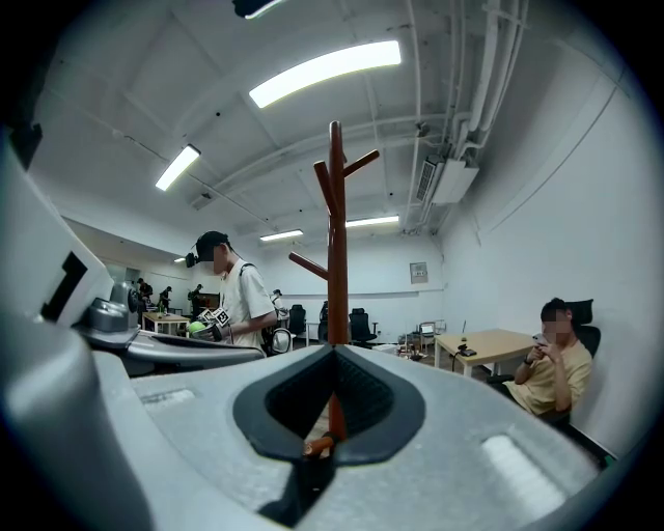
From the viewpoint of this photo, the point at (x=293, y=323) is 4.6 metres away.
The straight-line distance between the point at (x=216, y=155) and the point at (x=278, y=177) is 1.2 metres.
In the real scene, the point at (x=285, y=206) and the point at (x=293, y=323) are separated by 3.3 metres, point to point.
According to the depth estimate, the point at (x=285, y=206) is 3.5 metres from the camera.
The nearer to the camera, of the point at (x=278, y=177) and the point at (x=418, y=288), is the point at (x=278, y=177).
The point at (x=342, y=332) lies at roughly 0.2 metres from the camera.
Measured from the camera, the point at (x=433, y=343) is 3.3 metres away.
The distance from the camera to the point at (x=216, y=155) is 1.9 metres.
